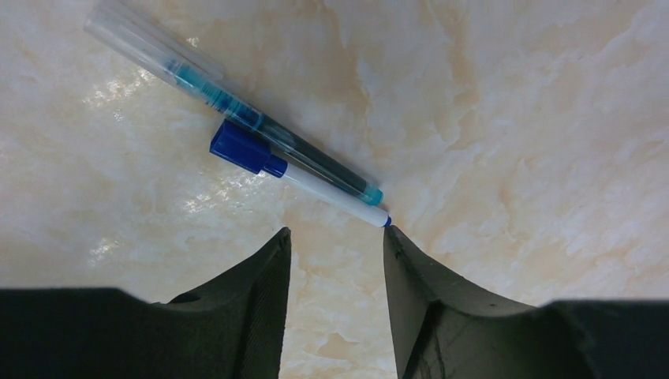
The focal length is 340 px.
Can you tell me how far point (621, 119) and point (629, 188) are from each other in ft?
0.219

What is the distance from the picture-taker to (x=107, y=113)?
0.136 m

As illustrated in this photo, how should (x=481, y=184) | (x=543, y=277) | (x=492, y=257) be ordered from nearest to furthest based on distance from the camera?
(x=481, y=184) < (x=492, y=257) < (x=543, y=277)

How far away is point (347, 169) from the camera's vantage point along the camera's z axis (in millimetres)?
172

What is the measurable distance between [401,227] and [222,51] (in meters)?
0.137

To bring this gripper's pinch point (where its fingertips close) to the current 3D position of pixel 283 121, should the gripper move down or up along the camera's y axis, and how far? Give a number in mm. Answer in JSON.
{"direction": "up", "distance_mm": 50}

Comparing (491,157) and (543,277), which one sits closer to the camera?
(491,157)

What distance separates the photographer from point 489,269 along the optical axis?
25.6 cm

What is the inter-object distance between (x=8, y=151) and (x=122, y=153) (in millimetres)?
41

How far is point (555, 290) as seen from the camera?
296 millimetres

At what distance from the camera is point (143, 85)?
0.133m

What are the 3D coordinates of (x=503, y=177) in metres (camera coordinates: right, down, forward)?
(0.099, -0.007, 0.205)

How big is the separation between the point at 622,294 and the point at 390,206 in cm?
29.5

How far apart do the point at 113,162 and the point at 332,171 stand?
9.7 centimetres

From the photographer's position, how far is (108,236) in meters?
0.167

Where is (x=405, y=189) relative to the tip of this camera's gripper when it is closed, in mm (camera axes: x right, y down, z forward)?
(37, -19, 44)

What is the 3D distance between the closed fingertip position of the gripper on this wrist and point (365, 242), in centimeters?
6.4

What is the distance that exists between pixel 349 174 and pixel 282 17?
7.6 centimetres

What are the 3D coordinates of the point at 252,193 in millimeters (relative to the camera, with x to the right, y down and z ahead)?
(-44, 2, 172)

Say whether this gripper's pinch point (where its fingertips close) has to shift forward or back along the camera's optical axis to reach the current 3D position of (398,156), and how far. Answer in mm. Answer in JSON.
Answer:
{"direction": "forward", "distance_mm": 30}

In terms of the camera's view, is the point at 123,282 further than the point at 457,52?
Yes

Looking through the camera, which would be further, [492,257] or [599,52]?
[492,257]

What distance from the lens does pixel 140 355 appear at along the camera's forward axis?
1.61 inches

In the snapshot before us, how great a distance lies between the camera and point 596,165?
218 mm

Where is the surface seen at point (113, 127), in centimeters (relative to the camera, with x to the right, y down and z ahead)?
(-9.3, -2.6, 13.9)

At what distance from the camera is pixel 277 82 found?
144 millimetres

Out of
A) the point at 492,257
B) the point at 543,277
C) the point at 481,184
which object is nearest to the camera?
the point at 481,184
